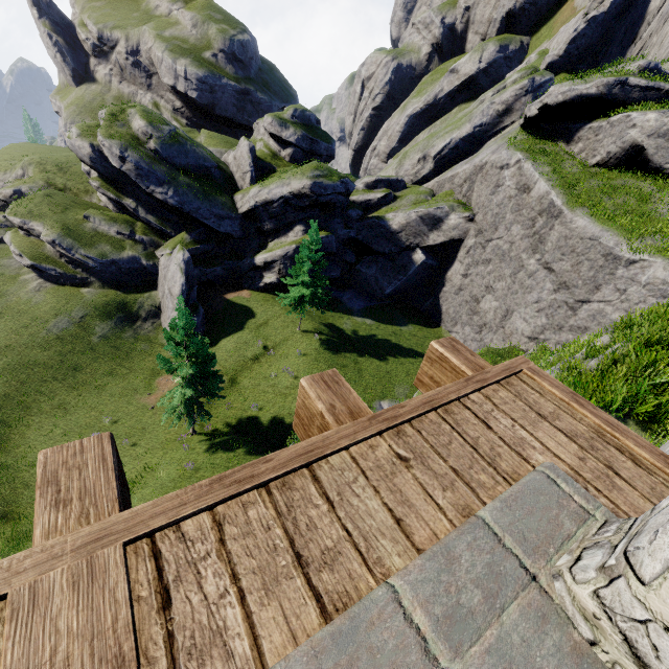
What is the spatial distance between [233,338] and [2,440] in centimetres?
1753

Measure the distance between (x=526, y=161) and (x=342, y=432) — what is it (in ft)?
109

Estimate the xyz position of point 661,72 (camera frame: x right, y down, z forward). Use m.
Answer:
(25.24, -20.23, 25.84)

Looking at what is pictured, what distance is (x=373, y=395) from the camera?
2705 cm

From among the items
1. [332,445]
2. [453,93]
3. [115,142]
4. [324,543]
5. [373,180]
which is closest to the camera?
[324,543]

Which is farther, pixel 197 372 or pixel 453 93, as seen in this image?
pixel 453 93

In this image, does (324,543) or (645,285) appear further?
(645,285)

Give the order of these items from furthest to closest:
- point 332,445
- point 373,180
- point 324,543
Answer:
1. point 373,180
2. point 332,445
3. point 324,543

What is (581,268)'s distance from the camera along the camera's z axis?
22000mm

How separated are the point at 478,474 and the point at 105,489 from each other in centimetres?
178

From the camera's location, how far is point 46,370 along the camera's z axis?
2750 cm

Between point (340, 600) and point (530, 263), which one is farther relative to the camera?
point (530, 263)

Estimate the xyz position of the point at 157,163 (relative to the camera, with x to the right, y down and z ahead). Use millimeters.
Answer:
(-17033, -16430, 32156)

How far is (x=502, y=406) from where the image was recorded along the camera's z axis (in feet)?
7.39

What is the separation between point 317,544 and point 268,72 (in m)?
74.1

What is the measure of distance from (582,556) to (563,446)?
858 mm

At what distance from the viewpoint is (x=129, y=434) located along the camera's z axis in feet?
80.4

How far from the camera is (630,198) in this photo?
77.3 ft

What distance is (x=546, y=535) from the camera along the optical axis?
147 centimetres

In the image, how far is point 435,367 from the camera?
9.53 ft

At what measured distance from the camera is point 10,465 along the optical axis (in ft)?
71.2

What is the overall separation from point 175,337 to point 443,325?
28.2 metres

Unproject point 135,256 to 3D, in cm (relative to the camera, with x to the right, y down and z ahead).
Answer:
(-2058, -805, 3456)
